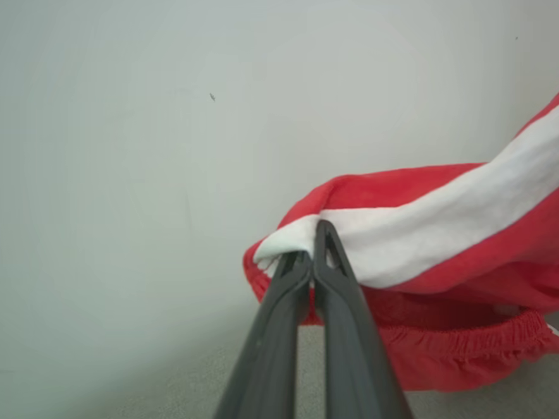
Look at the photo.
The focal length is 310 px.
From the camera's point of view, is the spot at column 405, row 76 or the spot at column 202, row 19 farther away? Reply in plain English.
The spot at column 405, row 76 is deeper.
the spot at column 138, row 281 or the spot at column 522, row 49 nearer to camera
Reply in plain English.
The spot at column 138, row 281 is nearer.
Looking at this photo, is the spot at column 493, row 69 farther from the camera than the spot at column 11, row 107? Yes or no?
yes
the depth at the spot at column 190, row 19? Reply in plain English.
I'd say 33.2 cm.
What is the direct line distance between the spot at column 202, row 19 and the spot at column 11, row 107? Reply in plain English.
About 20.3 cm.
